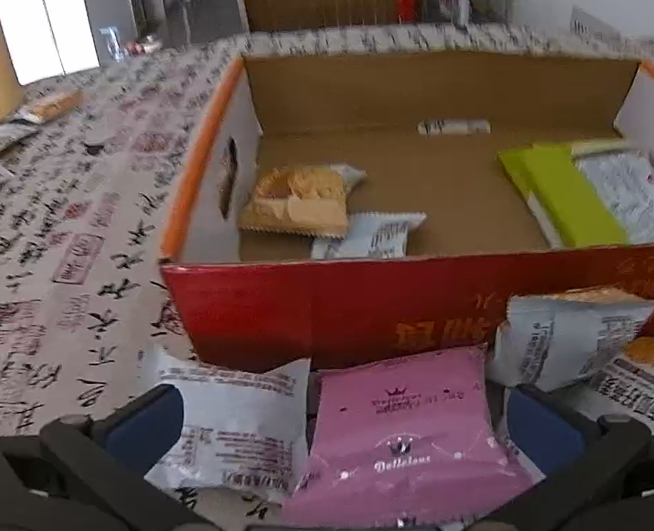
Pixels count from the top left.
Determine whether the pink foil snack pouch at (404, 435) is positioned at a distance of less than 28 centimetres from the camera. (yes/no)
Answer: Yes.
What is the depth value of the point at (87, 406)? Roughly is fine. Tell me briefly.
Answer: 22 centimetres, roughly.
Tell me the distance between the point at (642, 487) and the point at (392, 94). Roughly is fine. Tell me briefly.
Answer: Looks like 34 centimetres.
camera to the point at (392, 94) distance pls
Roughly is fine. Tell me briefly.
Answer: Close to 37 centimetres.
